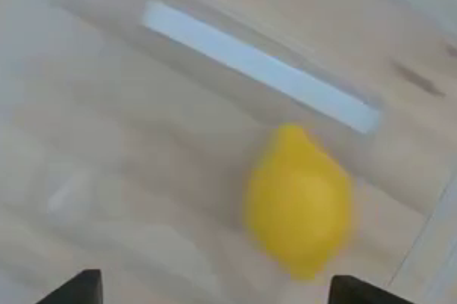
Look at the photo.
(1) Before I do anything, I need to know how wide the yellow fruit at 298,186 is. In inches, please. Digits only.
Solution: 1.9
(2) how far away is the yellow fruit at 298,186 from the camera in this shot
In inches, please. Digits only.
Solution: 7.8
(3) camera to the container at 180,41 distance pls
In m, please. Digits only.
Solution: 0.220
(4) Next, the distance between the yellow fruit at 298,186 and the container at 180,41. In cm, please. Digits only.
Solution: 8.5
